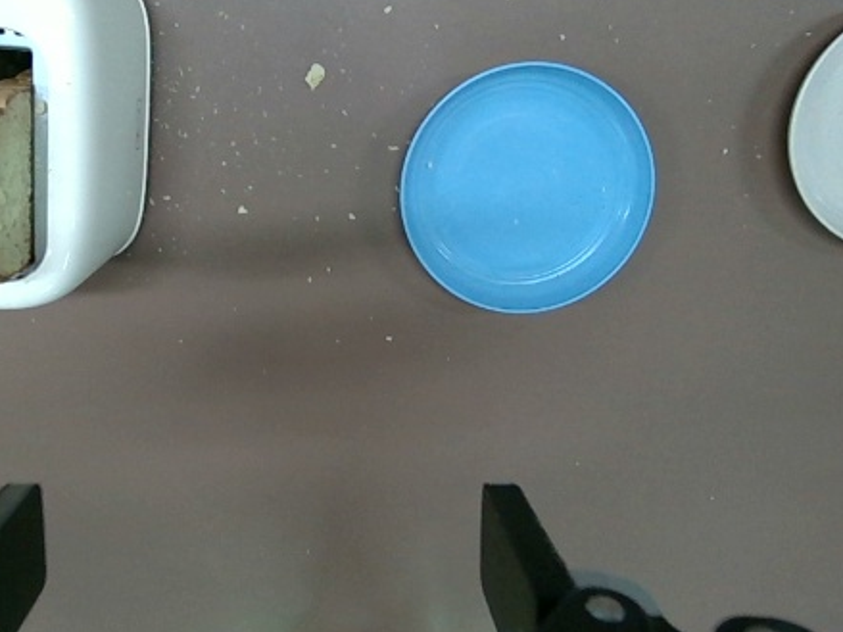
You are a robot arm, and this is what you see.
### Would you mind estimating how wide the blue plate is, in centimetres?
19.6 centimeters.

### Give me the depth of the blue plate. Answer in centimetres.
59.3 centimeters.

